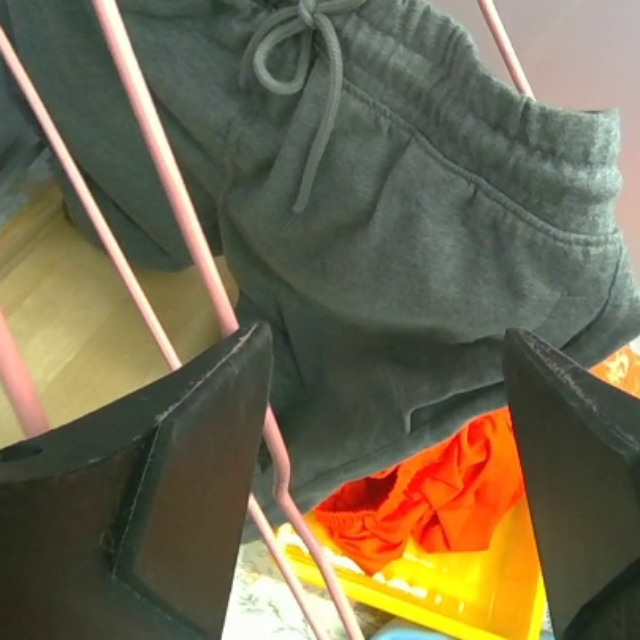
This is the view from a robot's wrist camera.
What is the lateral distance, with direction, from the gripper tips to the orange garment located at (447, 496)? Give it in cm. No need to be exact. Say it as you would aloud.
Right five centimetres.
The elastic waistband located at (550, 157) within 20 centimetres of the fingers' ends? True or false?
True.
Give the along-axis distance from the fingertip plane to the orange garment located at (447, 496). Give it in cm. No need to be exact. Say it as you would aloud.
Eleven centimetres.
